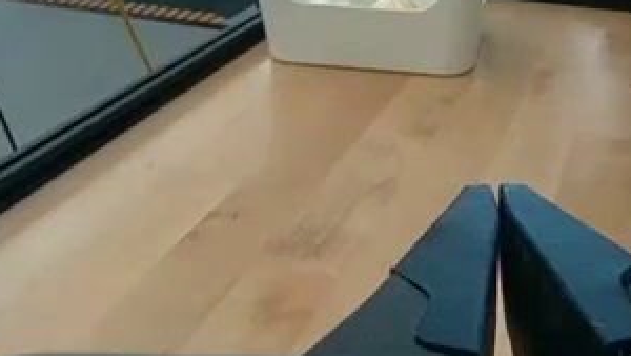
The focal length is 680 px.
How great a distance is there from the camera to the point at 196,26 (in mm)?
3026

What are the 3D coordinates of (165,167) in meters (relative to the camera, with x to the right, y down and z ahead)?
(-0.094, -0.008, 0.460)

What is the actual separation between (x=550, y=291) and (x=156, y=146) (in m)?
0.435

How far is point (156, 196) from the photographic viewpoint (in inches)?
17.01

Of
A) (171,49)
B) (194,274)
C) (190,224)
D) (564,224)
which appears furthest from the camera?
(171,49)

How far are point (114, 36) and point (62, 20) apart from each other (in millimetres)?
374

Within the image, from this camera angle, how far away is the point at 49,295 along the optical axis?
36.6 cm

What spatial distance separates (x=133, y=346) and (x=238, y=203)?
4.43 inches

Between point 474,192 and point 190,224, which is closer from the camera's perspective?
point 474,192

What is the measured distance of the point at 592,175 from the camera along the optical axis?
1.342ft

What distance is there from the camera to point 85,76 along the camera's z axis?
2671mm

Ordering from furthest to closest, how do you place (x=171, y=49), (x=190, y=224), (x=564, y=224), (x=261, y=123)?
(x=171, y=49) > (x=261, y=123) > (x=190, y=224) > (x=564, y=224)

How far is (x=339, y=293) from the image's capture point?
34.5cm

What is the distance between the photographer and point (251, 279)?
0.362 meters

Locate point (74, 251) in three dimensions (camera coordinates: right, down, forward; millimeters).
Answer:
(-125, 38, 393)

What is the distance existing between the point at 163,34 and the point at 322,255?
273.3cm

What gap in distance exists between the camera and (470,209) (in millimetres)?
93

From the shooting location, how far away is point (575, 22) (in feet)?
2.074

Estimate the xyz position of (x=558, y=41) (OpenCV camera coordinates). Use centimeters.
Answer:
(22.4, -12.6, 59.8)

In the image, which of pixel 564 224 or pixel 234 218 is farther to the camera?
pixel 234 218

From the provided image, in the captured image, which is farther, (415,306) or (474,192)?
(474,192)

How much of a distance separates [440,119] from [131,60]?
8.094ft

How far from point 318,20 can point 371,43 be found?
1.86 inches
